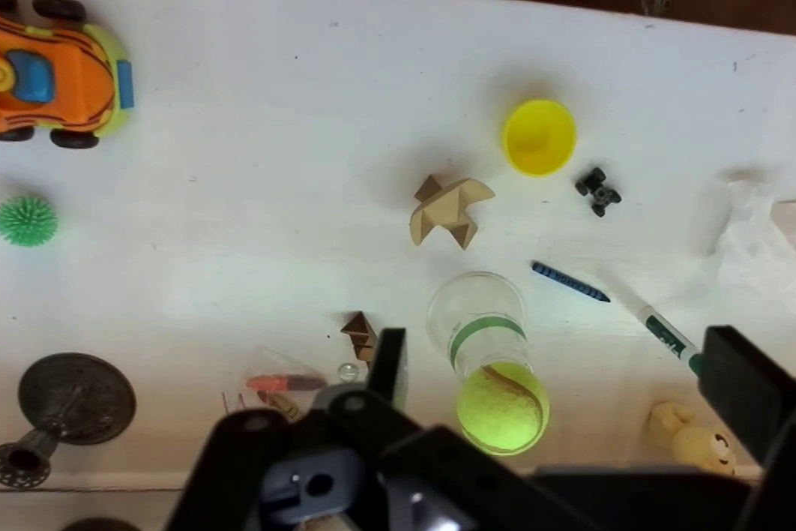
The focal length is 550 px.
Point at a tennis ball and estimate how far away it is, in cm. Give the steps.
Position in the image: (501, 398)
Endpoints: (488, 365), (518, 453)
Span in the image = √((518 − 488)² + (453 − 365)²) = 93 px
True span ≈ 6.1 cm
Depth = focal length × true span / span in the image = 550 × 6.1 / 93 = 36.1 cm
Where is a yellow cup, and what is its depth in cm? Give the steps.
Position in the image: (538, 128)
Endpoints: (539, 100), (539, 175)
Span in the image = 175 − 100 = 75 px
True span ≈ 5.8 cm
Depth = focal length × true span / span in the image = 550 × 5.8 / 75 = 42.5 cm
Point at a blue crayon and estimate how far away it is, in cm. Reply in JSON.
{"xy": [542, 268], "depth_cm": 49.6}
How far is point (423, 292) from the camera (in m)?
0.494
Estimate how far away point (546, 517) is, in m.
0.075
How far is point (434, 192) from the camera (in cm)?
45.4
